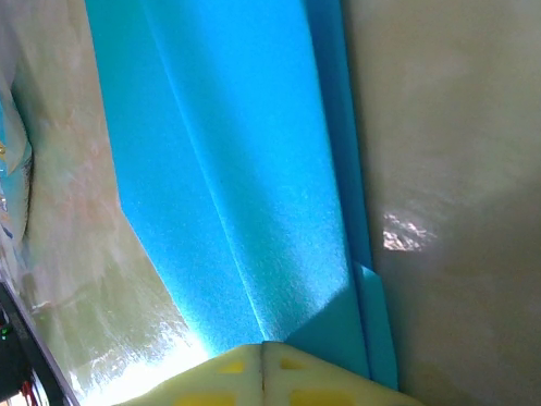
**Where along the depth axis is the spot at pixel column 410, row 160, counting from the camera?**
Estimated at 6.1cm.

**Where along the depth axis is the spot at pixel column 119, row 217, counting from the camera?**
Estimated at 15.0cm.

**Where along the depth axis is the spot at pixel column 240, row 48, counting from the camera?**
Estimated at 7.7cm.

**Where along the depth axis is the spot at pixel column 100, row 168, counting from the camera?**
Estimated at 15.3cm.

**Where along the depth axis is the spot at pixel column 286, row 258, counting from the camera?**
Estimated at 8.1cm.

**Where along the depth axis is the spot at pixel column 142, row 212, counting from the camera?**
Estimated at 12.5cm.

